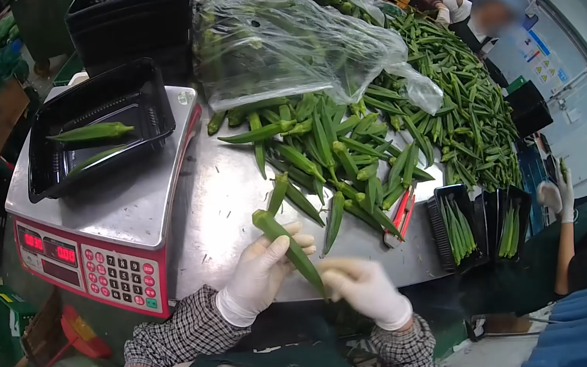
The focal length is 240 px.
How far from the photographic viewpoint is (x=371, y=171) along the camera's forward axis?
0.393 m

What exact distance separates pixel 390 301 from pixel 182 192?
33.4 centimetres

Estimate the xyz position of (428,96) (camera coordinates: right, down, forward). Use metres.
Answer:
(0.339, -0.222, 0.496)

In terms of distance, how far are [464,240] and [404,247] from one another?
18.4 centimetres

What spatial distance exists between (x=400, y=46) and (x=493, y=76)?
2.946ft

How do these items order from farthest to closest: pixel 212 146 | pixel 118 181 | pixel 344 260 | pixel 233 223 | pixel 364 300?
pixel 212 146 > pixel 233 223 > pixel 344 260 > pixel 364 300 > pixel 118 181

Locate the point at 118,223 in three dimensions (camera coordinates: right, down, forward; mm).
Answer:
(-190, 41, 202)

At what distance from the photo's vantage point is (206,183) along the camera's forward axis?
0.358 meters

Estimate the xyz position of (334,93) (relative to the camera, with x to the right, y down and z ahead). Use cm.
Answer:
(7.7, -17.0, 41.8)

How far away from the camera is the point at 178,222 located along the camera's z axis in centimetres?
32.5

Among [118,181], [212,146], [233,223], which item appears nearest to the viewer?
[118,181]

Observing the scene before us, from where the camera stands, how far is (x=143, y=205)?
0.220m

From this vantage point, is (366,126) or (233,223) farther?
(366,126)

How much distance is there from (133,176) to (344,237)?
33.4cm

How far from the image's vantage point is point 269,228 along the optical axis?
0.287m

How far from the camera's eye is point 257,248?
0.291 m

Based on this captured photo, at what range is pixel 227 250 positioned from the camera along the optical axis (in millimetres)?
330

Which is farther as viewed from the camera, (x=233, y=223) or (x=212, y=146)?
(x=212, y=146)

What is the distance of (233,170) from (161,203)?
162 mm

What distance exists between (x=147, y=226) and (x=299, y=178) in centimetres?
24.5

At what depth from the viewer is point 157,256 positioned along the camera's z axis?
0.747 ft

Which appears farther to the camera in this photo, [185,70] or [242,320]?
[185,70]

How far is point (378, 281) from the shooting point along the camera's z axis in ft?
0.839
